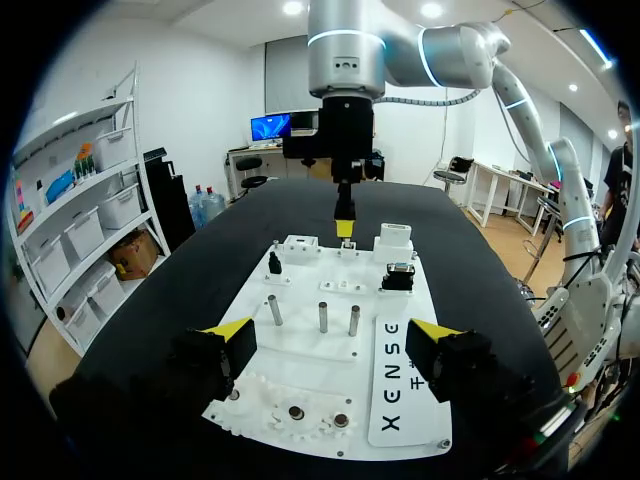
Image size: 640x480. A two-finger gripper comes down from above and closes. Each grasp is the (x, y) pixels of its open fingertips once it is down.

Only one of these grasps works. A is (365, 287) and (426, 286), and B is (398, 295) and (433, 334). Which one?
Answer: A

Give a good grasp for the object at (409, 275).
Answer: [[365, 278], [427, 290]]

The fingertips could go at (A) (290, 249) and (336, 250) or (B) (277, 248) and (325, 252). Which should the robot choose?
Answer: B

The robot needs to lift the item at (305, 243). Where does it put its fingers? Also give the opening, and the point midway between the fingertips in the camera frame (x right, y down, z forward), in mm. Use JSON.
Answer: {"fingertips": [[280, 248], [321, 247]], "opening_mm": 69, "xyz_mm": [-47, 5, 346]}

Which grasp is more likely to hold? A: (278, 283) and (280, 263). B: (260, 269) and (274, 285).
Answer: A

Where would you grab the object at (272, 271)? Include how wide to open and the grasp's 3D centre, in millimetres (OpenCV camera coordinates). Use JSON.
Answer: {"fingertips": [[267, 267], [281, 282]], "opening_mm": 41, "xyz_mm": [-76, 40, 276]}

